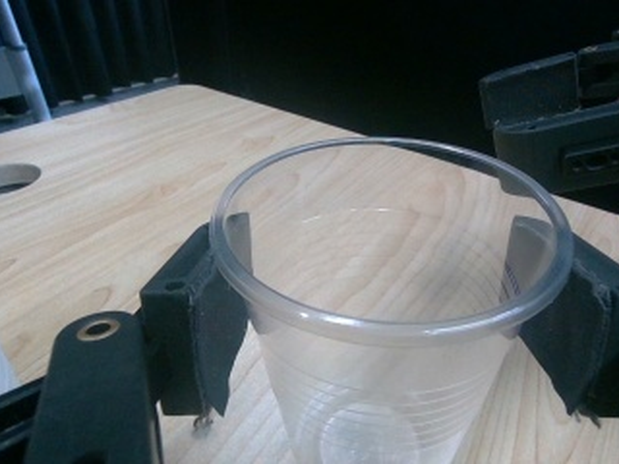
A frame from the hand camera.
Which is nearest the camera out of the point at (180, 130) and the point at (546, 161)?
point at (546, 161)
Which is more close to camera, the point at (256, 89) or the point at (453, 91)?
point at (453, 91)
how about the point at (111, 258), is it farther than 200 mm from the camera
yep
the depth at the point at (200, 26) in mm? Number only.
1309
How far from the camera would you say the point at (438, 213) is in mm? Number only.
104
